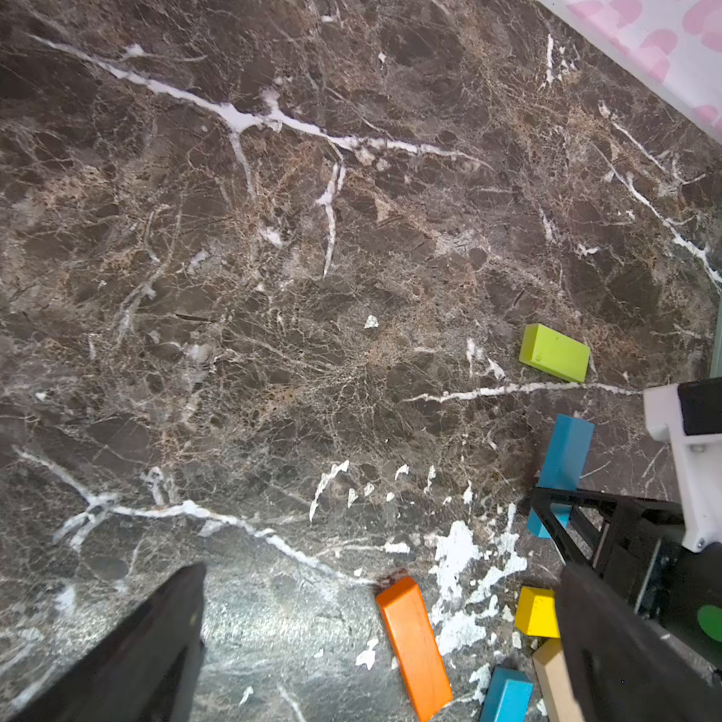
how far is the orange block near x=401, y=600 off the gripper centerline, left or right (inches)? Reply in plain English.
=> Maybe 0.5 inches to the right.
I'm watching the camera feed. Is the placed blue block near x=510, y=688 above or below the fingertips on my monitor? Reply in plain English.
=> The placed blue block near x=510, y=688 appears below the fingertips in the image.
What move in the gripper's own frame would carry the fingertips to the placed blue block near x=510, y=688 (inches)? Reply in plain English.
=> It needs 3.9 inches to the right, 10.6 inches down and 4.4 inches forward.
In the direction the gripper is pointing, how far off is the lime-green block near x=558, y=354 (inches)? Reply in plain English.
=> 9.2 inches.
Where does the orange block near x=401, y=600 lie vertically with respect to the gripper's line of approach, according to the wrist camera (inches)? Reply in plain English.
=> That's 6.9 inches down, gripper frame.
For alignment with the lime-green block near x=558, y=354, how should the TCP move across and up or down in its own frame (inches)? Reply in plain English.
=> The sideways and vertical offset from the gripper's axis to the lime-green block near x=558, y=354 is 5.7 inches to the right and 2.2 inches down.
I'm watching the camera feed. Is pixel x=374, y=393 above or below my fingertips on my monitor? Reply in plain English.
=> In the frame, pixel x=374, y=393 is above the fingertips.
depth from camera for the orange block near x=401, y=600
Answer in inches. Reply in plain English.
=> Around 11.0 inches.
